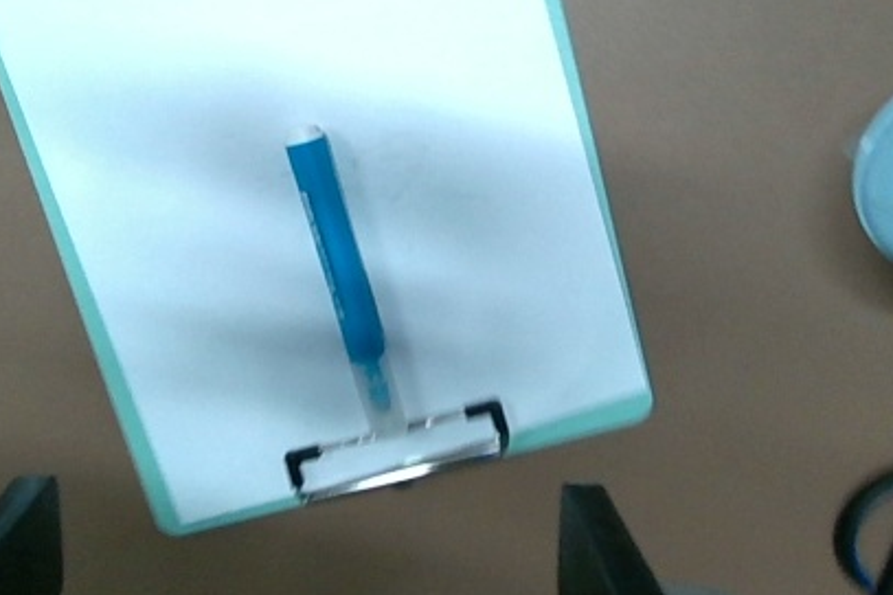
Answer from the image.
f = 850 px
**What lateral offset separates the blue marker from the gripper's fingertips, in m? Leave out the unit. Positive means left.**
0.011

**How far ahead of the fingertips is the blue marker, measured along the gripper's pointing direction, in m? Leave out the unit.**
0.172

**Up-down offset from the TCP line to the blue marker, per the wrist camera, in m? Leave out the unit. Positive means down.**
-0.052

